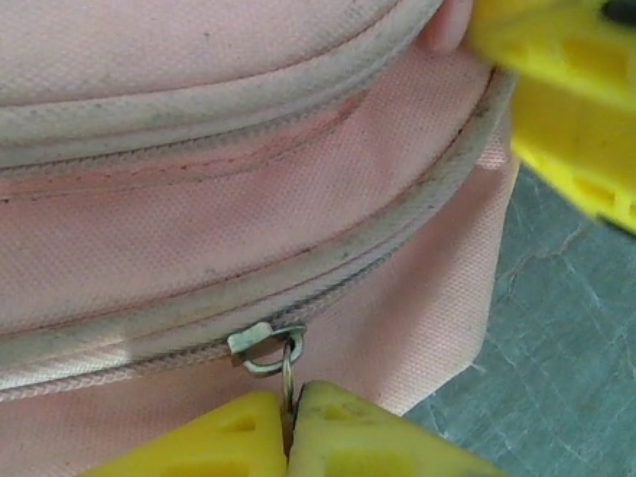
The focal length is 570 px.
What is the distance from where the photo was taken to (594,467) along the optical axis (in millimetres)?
200

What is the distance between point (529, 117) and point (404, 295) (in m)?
0.050

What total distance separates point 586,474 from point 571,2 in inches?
6.86

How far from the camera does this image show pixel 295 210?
10.7 cm

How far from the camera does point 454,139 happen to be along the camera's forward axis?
4.70 inches

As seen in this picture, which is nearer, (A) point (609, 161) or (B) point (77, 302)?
(B) point (77, 302)

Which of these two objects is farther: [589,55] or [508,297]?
[508,297]

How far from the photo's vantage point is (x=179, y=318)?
0.099m

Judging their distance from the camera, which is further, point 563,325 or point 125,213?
point 563,325

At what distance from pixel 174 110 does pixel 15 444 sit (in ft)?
0.229

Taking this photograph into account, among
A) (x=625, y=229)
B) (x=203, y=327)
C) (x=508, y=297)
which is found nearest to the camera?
(x=203, y=327)

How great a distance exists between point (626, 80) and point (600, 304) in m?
0.148

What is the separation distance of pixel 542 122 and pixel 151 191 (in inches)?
3.35

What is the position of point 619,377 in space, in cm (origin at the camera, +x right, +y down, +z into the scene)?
(10.7, 5.0, 21.0)

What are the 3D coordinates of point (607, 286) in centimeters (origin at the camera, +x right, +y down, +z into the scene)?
(10.6, 1.8, 21.5)

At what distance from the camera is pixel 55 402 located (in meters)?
0.107

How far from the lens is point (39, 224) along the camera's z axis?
0.092 meters

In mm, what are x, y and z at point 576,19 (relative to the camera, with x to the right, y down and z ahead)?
(36, -30, 78)

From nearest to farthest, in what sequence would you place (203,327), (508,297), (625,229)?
(203,327) → (625,229) → (508,297)

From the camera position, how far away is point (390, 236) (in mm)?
114

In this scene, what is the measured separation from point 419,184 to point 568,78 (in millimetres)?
35

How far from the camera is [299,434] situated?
2.98 inches

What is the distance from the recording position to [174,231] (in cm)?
9.9
